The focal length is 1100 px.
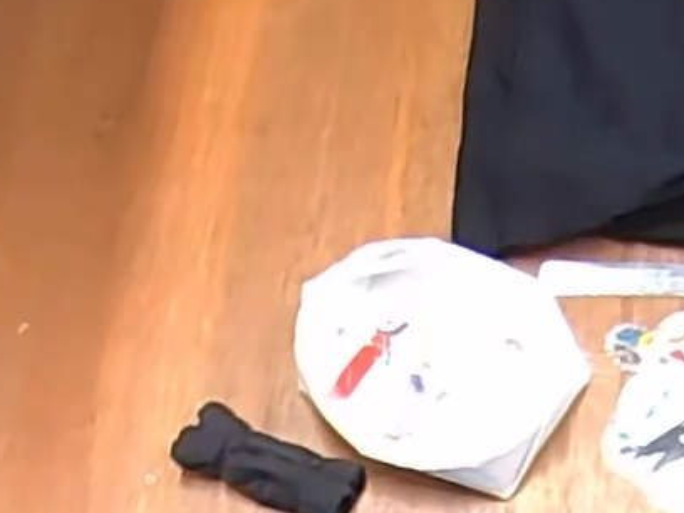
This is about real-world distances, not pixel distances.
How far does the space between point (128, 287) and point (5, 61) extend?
25.3cm

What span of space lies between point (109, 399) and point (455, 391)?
0.854ft

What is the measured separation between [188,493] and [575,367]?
28.3 cm

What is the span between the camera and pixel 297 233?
0.880 meters

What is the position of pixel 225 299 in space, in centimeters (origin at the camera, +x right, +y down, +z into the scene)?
(-8.5, 3.4, 87.1)

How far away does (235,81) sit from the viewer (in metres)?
0.983

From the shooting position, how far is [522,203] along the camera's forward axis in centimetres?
85.9

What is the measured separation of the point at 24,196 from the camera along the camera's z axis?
965 millimetres

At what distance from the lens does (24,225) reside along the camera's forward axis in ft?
3.137

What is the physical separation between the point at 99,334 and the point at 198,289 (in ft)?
0.275

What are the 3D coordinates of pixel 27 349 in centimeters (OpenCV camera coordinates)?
(-23.3, 7.3, 90.0)

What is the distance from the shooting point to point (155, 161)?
3.160 feet

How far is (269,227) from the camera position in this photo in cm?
89.0

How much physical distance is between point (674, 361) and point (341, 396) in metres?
0.243

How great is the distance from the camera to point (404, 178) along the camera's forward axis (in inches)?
35.39

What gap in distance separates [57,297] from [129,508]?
0.203 meters

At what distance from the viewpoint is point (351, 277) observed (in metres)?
0.813

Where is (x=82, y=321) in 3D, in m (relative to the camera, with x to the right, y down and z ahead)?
(-0.195, 0.052, 0.907)
